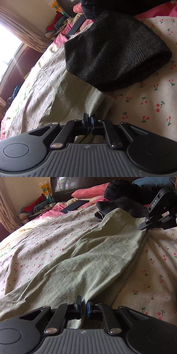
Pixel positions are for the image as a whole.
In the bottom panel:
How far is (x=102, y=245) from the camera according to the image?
227 mm

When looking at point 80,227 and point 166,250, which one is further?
point 80,227

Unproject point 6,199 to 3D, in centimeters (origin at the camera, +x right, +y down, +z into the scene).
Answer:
(-153.0, -131.0, 134.3)

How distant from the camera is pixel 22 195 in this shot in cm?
156.3

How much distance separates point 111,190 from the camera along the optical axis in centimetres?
44.7

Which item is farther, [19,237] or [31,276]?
[19,237]

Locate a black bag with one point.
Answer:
(123, 189)

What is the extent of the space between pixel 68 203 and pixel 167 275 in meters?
1.003

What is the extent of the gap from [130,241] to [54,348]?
235 millimetres

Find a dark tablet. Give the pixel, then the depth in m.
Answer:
[75, 206], 0.804 m

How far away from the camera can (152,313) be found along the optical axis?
0.414ft

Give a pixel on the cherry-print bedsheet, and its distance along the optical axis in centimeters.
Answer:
(162, 262), 20.5 centimeters

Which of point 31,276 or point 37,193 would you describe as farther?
point 37,193

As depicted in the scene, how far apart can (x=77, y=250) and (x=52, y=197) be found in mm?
1699

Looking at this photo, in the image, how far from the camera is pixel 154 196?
1.408 feet

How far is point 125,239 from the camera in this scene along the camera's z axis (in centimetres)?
23.3

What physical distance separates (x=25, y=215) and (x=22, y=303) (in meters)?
2.022

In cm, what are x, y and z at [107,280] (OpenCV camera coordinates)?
(2.7, 2.1, 15.5)

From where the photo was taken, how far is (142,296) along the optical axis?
150 millimetres

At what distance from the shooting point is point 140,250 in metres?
0.220
